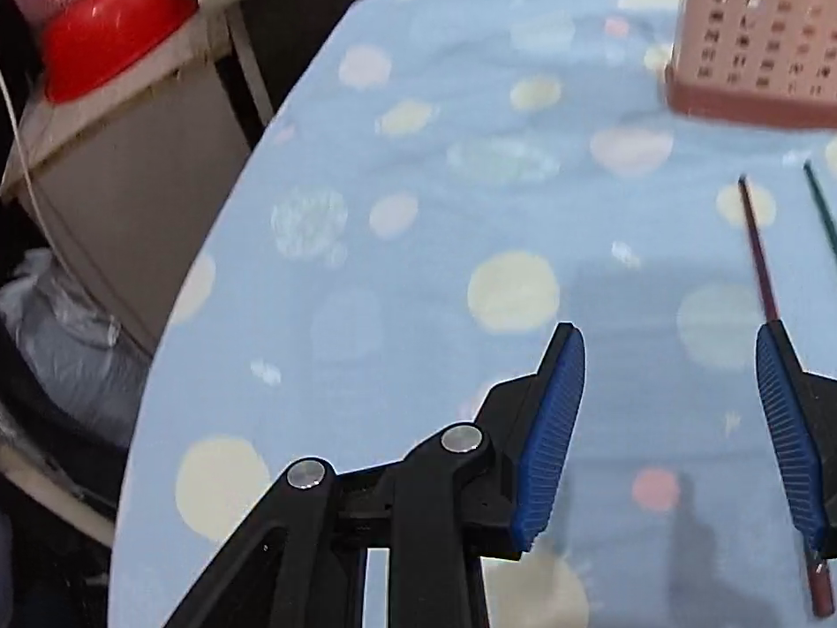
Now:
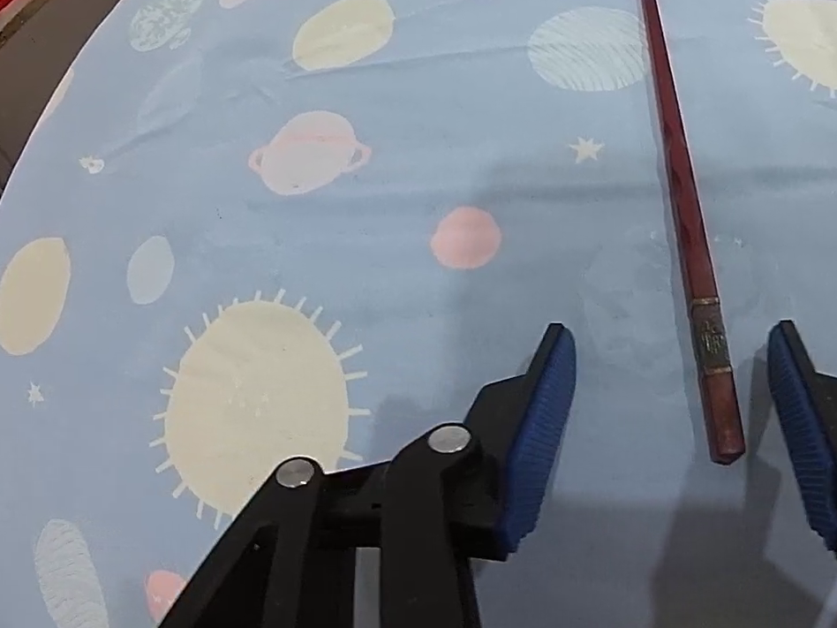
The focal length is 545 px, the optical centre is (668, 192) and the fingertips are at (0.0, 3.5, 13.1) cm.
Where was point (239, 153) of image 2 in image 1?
[446, 405]
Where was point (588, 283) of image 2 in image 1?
[741, 519]
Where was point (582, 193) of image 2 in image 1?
[731, 456]
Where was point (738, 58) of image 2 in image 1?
[832, 330]
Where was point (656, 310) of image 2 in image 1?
[782, 533]
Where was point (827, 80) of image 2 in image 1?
out of view
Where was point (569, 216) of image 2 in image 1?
[724, 473]
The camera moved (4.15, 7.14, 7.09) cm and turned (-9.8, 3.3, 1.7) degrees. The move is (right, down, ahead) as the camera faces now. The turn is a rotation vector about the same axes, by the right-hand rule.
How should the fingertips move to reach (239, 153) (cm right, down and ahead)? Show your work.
In image 1: (446, 405)
Lens distortion: too large to triangulate
Estimated depth ~ 14.4 cm
Right of the camera ~ -14.7 cm
Down from the camera ~ -1.4 cm
From the fingertips = (right, down, depth) - fingertips = (-14.7, -1.4, 14.4) - (0.0, 3.5, 13.1) = (-14.7, -4.9, 1.3) cm
Between the fingers? no
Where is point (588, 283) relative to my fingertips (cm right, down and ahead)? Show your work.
In image 1: (741, 519)
Lens distortion: too large to triangulate
Estimated depth ~ 13.7 cm
Right of the camera = (x - centre x) * depth / focal length = (588 - 668) * 13.7 / 545 = -2.0 cm
Down from the camera = (y - centre y) * depth / focal length = (283 - 192) * 13.7 / 545 = 2.3 cm
From the fingertips = (right, down, depth) - fingertips = (-2.0, 2.3, 13.7) - (0.0, 3.5, 13.1) = (-2.0, -1.2, 0.6) cm
Between the fingers? maybe
